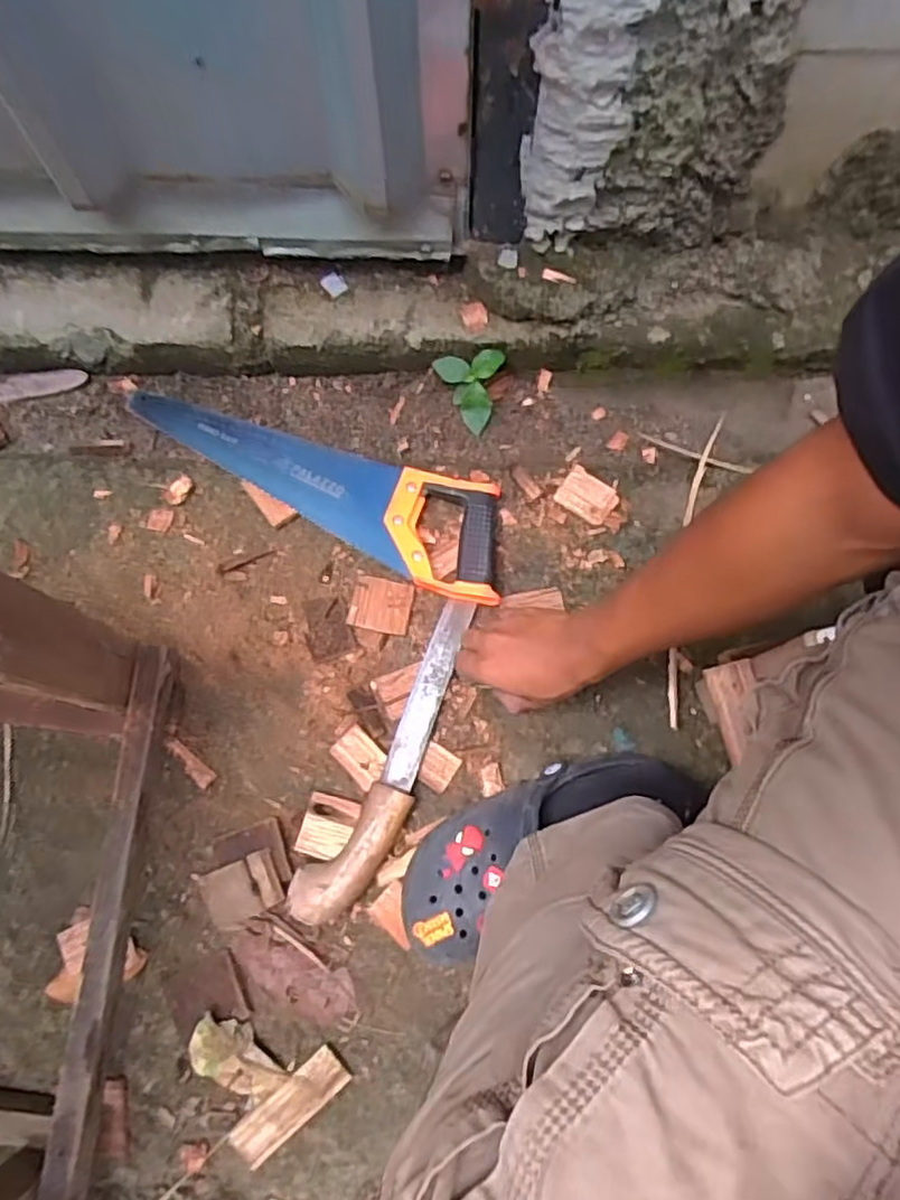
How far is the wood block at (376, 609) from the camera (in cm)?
70.3
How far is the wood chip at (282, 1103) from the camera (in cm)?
58.8
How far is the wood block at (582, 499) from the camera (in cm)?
73.1
